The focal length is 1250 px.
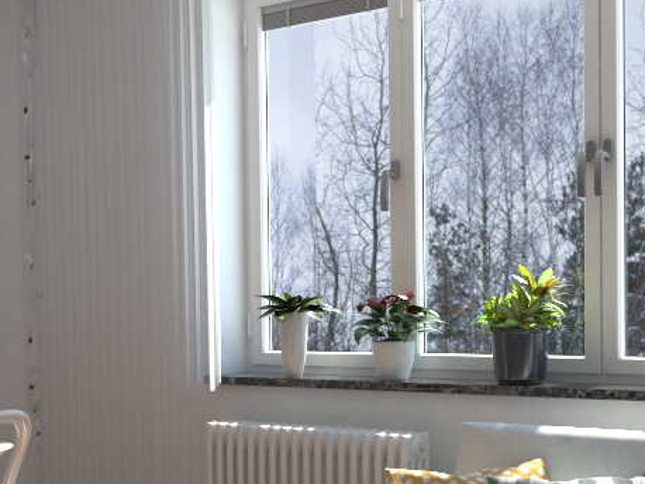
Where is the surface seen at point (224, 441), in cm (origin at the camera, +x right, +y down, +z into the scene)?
(-35, 71, 442)

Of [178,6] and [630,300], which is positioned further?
[178,6]

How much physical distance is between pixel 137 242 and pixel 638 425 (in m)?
2.14

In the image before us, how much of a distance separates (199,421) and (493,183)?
1407 mm

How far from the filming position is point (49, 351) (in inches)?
204

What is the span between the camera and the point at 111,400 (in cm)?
496

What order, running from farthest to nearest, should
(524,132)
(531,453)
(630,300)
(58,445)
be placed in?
(58,445) > (524,132) > (630,300) > (531,453)

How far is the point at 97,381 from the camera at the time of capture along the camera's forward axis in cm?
503

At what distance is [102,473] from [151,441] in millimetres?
324

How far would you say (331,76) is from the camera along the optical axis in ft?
15.6

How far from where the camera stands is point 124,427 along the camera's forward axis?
16.1 feet

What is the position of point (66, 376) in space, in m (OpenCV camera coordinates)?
(-1.06, 0.56, 5.12)

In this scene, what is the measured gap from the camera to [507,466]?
11.6ft

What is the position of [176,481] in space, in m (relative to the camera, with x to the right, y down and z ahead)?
(-0.56, 0.92, 4.75)

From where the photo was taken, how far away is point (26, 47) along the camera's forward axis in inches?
215

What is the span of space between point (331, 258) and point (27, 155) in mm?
1555

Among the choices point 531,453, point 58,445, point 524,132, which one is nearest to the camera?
point 531,453

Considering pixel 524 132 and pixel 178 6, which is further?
pixel 178 6

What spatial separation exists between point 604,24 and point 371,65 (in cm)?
94

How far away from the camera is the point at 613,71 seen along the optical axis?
4022 mm

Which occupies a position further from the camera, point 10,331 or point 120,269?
point 10,331

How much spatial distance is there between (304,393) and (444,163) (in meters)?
0.95

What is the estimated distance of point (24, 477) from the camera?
5381 mm
